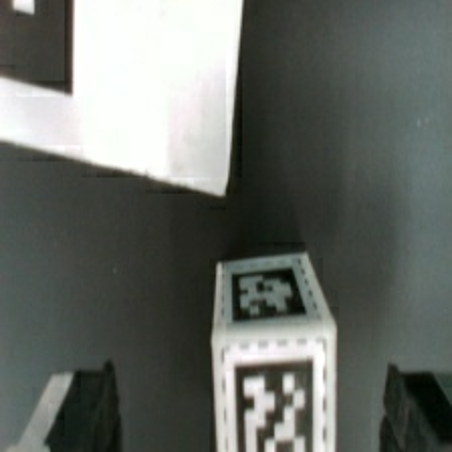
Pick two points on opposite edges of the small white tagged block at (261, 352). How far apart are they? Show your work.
Physical span ≈ 3.1 cm
Edge pixels: (212, 352), (335, 352)
Apparent span = 335 − 212 = 123 px
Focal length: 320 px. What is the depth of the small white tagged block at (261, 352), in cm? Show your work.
Depth = focal length × physical span / apparent span = 320 × 3.1 / 123 = 8.1 cm
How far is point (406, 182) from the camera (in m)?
0.10
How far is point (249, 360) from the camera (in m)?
0.08
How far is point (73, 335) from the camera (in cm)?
11.2
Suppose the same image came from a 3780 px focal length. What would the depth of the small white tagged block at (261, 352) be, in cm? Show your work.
Depth = focal length × physical span / apparent span = 3780 × 3.1 / 123 = 95.3 cm
